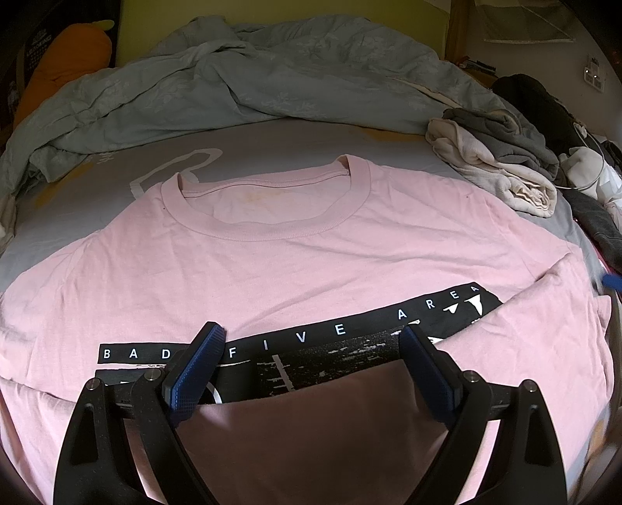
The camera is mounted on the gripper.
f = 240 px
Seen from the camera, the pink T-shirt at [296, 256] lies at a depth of 14 centimeters.
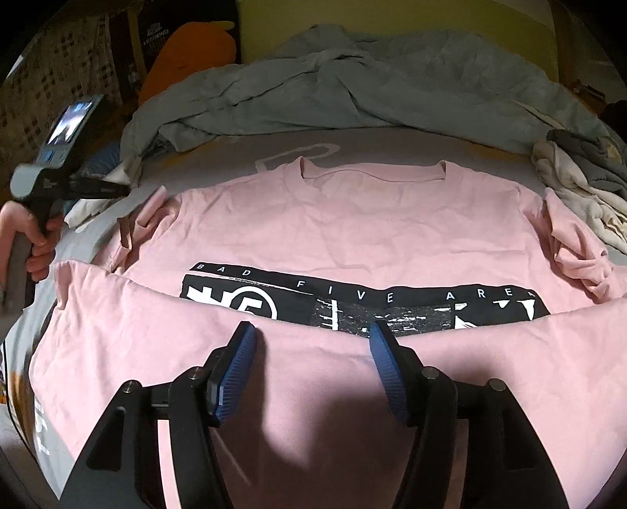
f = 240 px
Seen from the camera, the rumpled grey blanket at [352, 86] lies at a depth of 35 centimeters.
